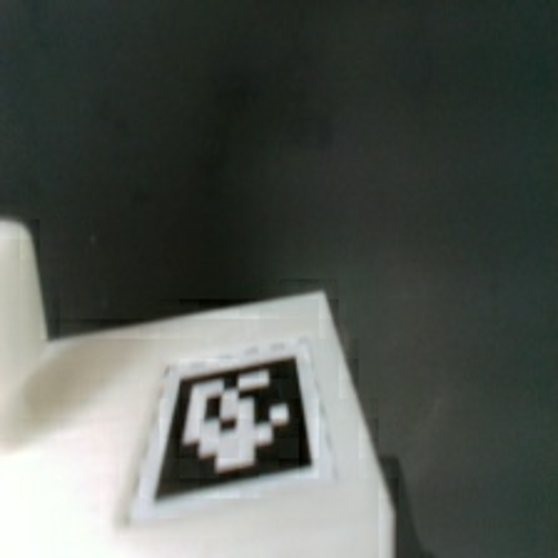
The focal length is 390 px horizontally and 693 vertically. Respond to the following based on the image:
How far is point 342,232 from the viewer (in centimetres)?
13.2

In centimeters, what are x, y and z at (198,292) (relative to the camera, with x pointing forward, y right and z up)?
(13.1, -2.8, -0.3)

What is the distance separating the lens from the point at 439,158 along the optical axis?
0.13 m

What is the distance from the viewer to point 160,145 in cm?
12.1

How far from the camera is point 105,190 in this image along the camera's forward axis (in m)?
0.12

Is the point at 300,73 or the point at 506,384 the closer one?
the point at 300,73

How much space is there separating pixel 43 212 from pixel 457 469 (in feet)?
0.51

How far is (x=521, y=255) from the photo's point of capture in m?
0.14

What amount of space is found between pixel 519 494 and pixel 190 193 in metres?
0.15

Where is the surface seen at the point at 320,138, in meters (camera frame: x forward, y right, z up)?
(0.125, 0.012, 0.024)

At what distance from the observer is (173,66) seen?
0.12m

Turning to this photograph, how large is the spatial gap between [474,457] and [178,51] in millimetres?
138

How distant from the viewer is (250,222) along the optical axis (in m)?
0.13

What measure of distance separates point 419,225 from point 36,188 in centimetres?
12.2

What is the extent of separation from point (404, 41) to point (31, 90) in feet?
0.36

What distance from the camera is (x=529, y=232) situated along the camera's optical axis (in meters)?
0.14

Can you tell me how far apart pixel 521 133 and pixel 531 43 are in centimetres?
1.6

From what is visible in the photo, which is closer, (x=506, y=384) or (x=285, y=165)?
(x=285, y=165)

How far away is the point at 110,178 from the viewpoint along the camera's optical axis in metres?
0.12

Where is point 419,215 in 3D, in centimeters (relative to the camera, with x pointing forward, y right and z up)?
(13.4, 4.6, 1.1)
